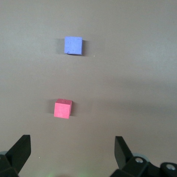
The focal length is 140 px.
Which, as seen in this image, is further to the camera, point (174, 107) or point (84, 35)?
point (174, 107)

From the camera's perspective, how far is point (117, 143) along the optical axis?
142 mm

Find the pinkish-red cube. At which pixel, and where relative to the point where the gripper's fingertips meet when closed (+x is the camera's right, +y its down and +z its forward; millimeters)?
(62, 108), offset (-84, 14, 391)

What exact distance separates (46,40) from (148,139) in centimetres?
60.4

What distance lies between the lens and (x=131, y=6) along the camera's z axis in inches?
21.20

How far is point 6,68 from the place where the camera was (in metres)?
0.58

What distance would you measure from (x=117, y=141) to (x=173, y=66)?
1.819 feet

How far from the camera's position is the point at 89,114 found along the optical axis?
0.62 metres

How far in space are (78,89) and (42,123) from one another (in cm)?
22.3

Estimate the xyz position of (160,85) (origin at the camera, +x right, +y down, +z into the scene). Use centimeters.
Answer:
(29.2, -1.4, 59.5)

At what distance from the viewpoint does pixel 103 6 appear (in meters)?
0.54

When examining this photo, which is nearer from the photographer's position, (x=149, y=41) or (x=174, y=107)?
(x=149, y=41)

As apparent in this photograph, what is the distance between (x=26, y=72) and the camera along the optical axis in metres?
0.58

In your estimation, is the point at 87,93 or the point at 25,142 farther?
the point at 87,93

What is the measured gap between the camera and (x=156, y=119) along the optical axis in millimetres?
623

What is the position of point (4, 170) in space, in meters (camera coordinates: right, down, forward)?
(-0.051, 0.050, 0.083)

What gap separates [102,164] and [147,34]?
0.59m

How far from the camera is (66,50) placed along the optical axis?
51.3cm
